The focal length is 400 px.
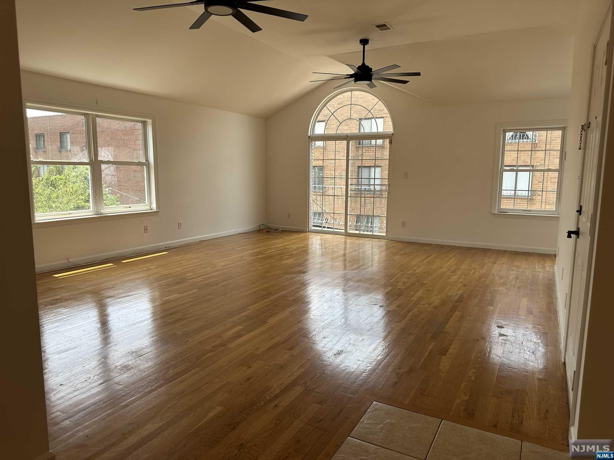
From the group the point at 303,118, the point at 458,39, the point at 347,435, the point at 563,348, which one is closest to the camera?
the point at 347,435

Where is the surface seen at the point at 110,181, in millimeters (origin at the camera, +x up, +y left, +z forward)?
(756, 3037, 6227)

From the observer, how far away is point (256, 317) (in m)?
3.75

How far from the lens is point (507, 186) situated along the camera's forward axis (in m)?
7.13

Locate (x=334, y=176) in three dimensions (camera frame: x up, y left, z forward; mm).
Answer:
(1153, -594, 8648)

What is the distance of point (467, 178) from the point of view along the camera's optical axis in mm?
7324

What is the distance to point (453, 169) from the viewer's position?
7.43 m

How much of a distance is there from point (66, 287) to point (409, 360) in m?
3.94

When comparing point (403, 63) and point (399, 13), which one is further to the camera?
point (403, 63)

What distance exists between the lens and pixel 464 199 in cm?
740

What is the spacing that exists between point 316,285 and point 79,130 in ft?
13.3

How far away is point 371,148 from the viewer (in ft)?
26.7

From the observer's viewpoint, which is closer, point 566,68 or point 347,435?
point 347,435

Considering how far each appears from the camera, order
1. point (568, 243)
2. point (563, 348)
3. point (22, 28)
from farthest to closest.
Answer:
point (22, 28), point (568, 243), point (563, 348)

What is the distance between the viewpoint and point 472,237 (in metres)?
7.44

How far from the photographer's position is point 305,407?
233 centimetres

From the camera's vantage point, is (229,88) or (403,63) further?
(229,88)

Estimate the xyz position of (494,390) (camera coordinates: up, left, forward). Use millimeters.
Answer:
(-1005, -1176, 2525)

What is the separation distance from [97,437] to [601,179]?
8.85ft

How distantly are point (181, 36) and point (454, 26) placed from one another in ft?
11.1

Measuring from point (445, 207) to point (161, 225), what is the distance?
517 cm

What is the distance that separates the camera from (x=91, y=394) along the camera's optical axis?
244 cm

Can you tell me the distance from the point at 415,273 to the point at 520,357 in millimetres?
2520
